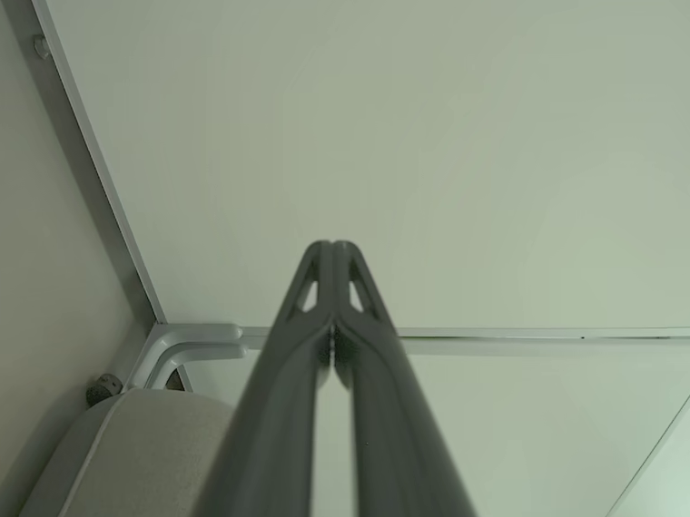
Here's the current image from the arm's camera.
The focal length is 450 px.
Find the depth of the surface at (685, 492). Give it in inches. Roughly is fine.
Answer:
49 inches, roughly.
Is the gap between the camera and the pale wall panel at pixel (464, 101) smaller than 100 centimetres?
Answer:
Yes
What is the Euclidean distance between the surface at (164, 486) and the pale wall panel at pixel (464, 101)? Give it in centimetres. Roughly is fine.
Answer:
Looks like 66 centimetres.
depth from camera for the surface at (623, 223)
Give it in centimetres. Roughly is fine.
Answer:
It's 72 centimetres away.
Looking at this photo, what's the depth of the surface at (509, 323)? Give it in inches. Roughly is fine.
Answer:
The depth is 35 inches.
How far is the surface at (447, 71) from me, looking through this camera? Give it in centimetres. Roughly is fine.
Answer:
Depth: 58 centimetres.
